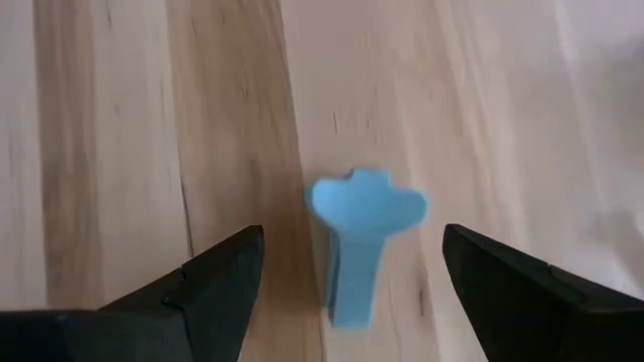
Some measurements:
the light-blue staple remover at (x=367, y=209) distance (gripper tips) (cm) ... 1.1
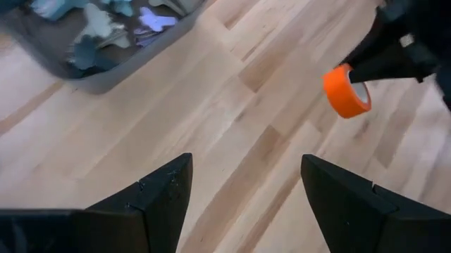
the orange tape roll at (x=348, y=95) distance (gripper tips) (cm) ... 18.7
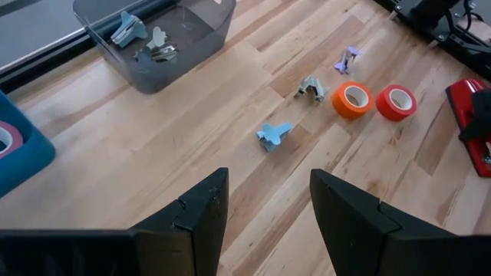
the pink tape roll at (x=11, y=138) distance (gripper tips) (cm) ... 33.7
